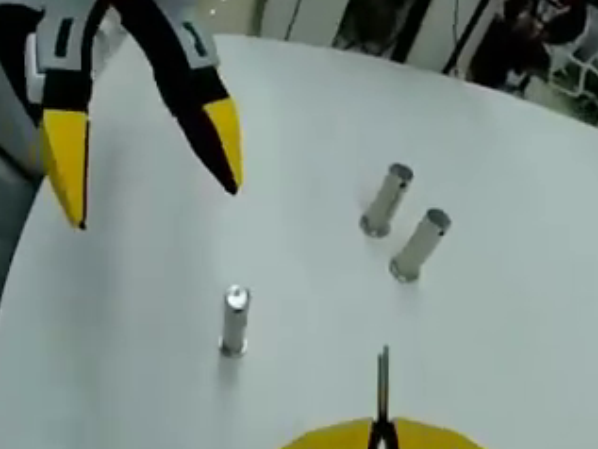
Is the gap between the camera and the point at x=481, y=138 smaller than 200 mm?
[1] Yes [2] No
2
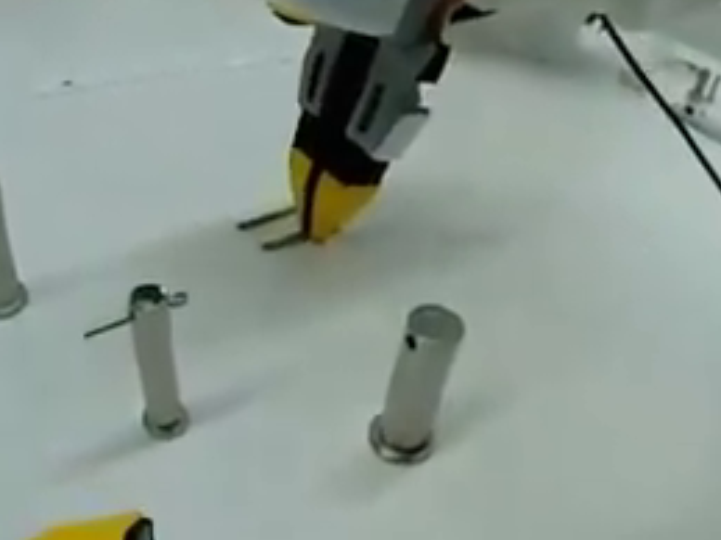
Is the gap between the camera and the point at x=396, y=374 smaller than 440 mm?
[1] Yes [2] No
1
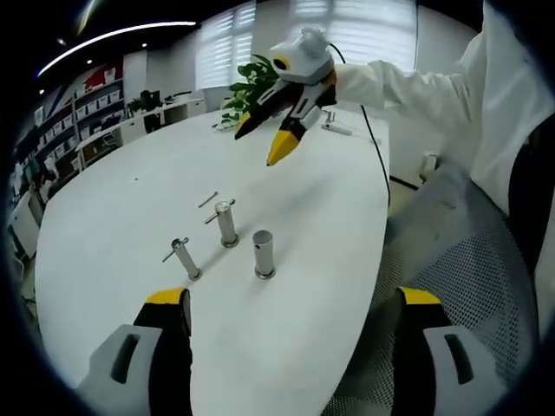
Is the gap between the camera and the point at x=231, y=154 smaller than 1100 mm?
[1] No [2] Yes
2
